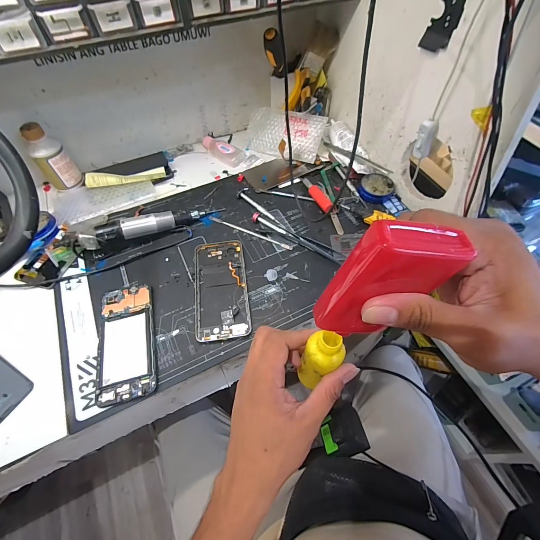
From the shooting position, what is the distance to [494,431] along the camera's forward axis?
92.3 centimetres

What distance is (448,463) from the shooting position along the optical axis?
0.46 m

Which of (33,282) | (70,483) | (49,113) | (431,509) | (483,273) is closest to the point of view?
(483,273)

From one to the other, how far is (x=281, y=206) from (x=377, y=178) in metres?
0.19

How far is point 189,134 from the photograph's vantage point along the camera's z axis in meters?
0.62

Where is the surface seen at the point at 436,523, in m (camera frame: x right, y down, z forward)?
(0.200, 0.304, 0.347)

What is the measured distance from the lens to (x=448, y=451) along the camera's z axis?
1.584ft

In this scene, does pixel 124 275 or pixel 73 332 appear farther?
pixel 124 275

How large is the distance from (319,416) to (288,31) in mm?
653

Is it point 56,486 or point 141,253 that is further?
point 56,486

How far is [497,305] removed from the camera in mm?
161

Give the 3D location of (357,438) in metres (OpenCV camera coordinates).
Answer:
(0.150, 0.287, 0.494)

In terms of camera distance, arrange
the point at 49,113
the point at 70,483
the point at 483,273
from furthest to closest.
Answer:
the point at 70,483 → the point at 49,113 → the point at 483,273

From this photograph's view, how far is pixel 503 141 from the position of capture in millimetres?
345

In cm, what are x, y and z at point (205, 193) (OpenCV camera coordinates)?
(-12.4, -14.8, 55.6)

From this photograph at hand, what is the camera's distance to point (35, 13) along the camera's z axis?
319 millimetres

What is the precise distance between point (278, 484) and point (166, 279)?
0.32 m

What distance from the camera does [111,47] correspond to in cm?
45.6

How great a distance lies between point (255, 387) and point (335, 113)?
0.58 metres

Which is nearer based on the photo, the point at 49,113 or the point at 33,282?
the point at 33,282

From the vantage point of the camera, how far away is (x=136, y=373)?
0.37m

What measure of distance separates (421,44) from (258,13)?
227mm

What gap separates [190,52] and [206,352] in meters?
0.51
